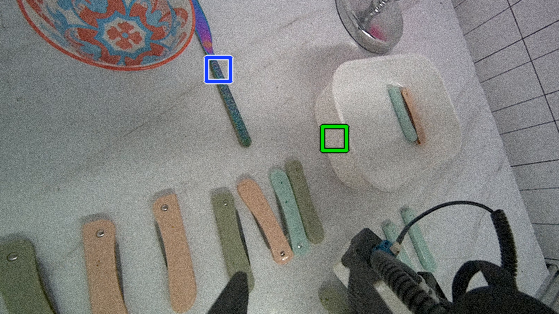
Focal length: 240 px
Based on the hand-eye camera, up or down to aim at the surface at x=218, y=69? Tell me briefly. Up, in the camera frame.
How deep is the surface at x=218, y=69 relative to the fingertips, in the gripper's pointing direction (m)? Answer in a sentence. That'd be 0.228 metres.
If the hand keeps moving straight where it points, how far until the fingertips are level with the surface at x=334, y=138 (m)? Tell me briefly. Around 0.207 metres to go.
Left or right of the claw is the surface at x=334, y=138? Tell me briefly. Hmm, right.
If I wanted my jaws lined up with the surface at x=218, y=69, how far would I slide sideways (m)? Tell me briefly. Looks like 0.084 metres left.
